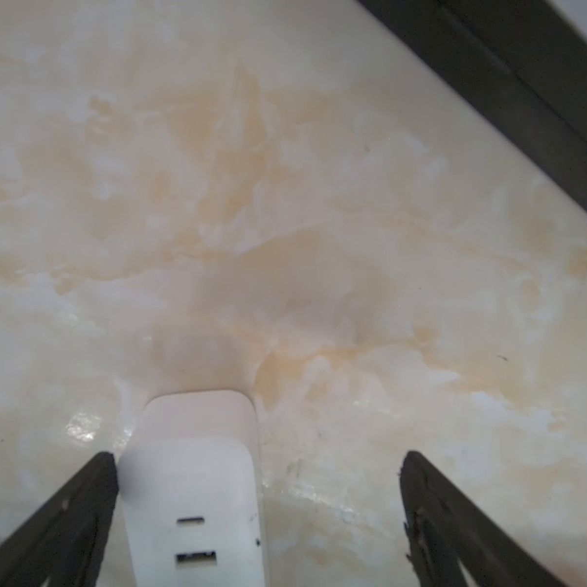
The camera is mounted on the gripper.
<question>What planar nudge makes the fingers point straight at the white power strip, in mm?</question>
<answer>Left: 20 millimeters; up: 6 millimeters.</answer>
